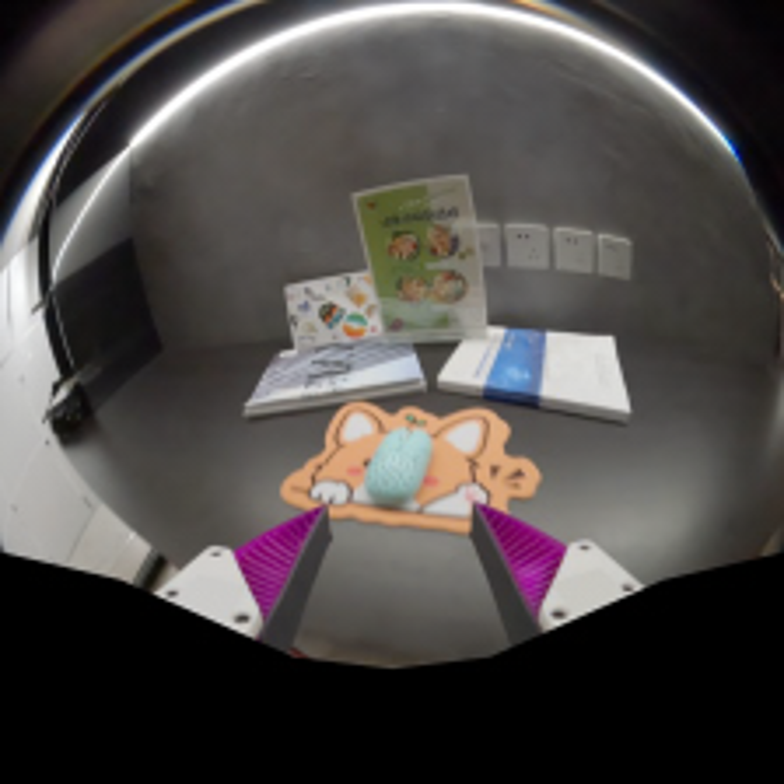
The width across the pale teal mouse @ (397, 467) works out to 5.4 centimetres.
